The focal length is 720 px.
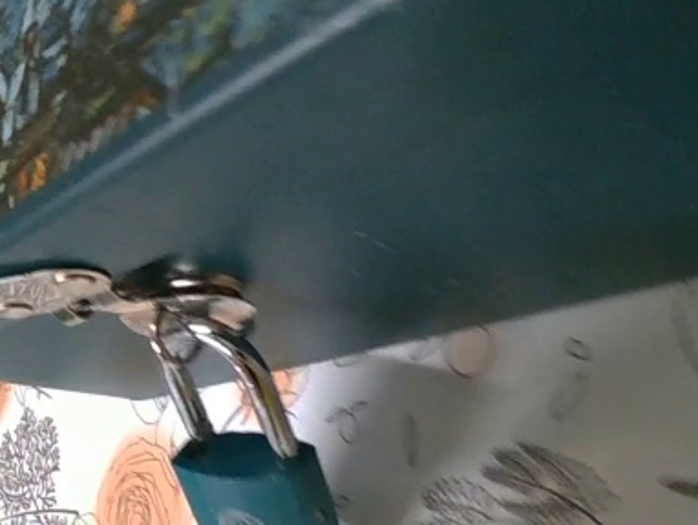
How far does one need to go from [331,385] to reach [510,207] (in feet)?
0.238

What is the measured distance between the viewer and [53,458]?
201 mm

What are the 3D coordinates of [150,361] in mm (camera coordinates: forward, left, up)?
(135, 38, -19)

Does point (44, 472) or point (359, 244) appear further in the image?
point (44, 472)

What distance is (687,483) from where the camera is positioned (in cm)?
9.2

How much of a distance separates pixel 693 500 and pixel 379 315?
0.160 feet

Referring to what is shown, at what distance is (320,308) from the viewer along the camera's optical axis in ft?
0.344

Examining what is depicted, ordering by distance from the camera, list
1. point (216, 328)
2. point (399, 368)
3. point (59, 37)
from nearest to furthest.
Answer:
1. point (59, 37)
2. point (216, 328)
3. point (399, 368)

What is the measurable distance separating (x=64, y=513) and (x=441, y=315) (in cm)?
13.7

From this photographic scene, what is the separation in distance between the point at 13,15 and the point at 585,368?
0.089 metres

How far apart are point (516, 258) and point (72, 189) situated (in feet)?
0.169

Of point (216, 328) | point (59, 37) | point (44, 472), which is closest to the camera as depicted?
point (59, 37)

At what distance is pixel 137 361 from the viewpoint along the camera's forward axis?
0.134 m

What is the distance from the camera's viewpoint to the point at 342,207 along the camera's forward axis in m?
0.072

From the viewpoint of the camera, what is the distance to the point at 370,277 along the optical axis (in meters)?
0.092

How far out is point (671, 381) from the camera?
0.318ft

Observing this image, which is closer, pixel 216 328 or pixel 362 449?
pixel 216 328

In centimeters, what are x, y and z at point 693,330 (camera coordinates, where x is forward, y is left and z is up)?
(9.7, -4.6, -0.9)

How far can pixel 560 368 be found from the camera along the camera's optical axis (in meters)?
0.108

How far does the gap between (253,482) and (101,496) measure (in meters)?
0.098

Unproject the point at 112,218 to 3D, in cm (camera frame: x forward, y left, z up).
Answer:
(7.0, 2.3, 0.4)

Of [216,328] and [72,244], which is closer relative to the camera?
[72,244]

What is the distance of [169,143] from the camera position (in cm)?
5.7
